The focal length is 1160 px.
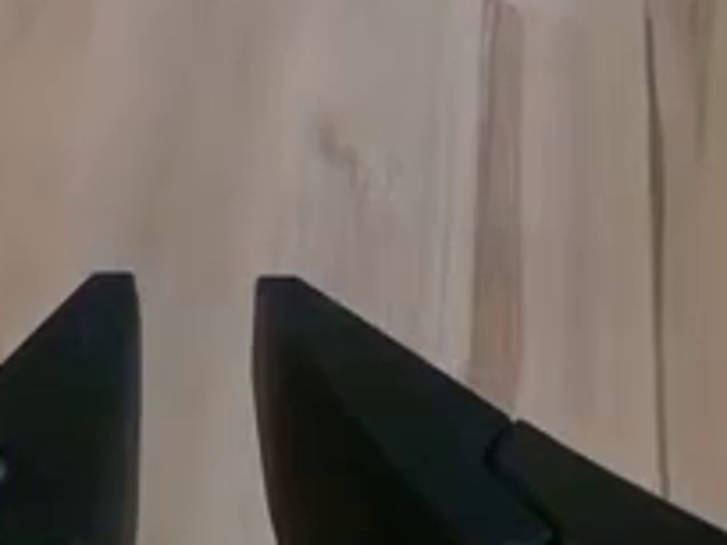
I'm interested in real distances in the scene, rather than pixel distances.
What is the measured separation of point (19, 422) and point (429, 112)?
19.2 cm

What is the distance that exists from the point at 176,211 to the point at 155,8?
1.73 inches

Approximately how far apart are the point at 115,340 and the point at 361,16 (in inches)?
7.04

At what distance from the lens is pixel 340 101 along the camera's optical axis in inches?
9.68

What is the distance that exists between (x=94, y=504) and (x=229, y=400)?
0.15m

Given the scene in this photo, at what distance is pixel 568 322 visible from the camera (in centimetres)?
25.7

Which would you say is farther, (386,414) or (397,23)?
(397,23)

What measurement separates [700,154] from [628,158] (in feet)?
0.07

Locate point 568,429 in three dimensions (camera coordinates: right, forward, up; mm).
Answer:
(39, 249, -30)

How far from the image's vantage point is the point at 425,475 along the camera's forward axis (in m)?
0.07

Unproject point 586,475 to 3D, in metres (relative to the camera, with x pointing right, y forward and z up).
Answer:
(0.013, 0.076, -0.012)

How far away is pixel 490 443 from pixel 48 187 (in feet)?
0.49

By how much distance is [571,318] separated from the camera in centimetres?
25.7

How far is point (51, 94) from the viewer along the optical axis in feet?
0.71

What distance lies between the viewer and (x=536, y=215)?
261mm

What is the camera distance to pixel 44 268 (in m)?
0.21

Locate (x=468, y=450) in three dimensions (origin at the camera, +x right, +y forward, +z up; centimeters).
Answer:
(0.6, 7.7, -1.1)

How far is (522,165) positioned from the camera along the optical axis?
26.3 centimetres

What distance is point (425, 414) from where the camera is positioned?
81 mm
